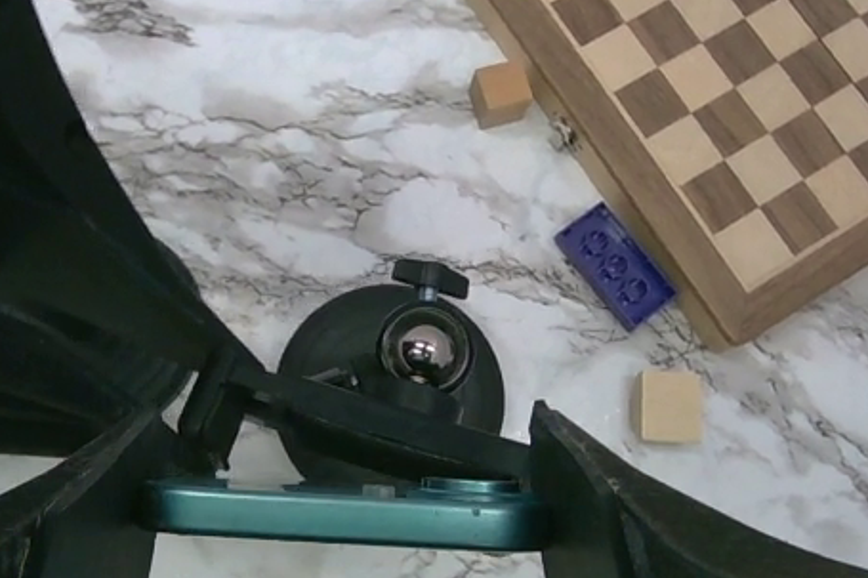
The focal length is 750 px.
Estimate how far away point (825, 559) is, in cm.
7.5
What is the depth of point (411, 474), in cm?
18.7
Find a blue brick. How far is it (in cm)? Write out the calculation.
Location: (624, 275)
Edges: (577, 220), (652, 311)
Size in the image = sqrt((652 - 577)^2 + (311 - 220)^2) = 118 px
Physical size ≈ 6.2 cm
Distance from the camera = focal length * physical size / size in the image = 750 * 6.2 / 118 = 39.4 cm
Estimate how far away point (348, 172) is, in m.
0.408
